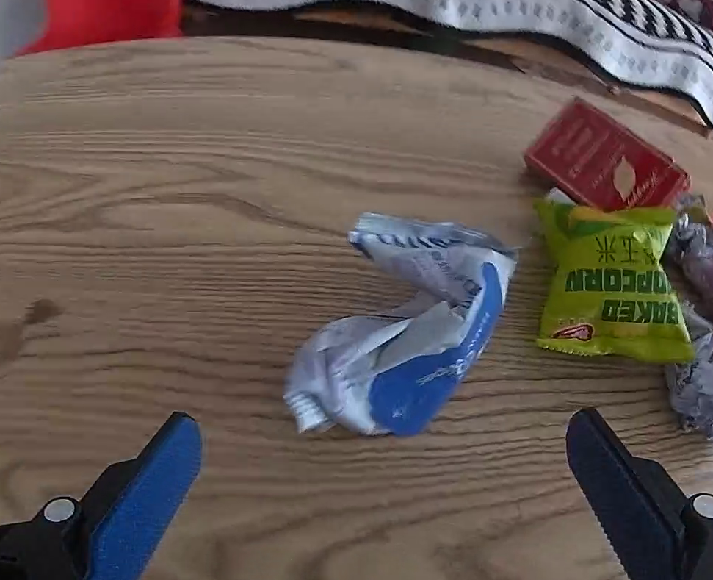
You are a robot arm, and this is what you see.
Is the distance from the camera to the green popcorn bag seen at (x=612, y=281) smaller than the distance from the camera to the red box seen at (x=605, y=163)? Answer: Yes
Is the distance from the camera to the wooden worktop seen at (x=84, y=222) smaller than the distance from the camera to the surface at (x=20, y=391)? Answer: No
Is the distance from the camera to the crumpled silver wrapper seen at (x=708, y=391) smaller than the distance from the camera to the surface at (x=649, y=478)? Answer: No
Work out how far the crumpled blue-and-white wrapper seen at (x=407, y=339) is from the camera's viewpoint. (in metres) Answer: Around 0.13 m
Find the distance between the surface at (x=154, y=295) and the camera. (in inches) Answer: Around 7 in
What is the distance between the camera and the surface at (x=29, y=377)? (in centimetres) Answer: Around 15 cm
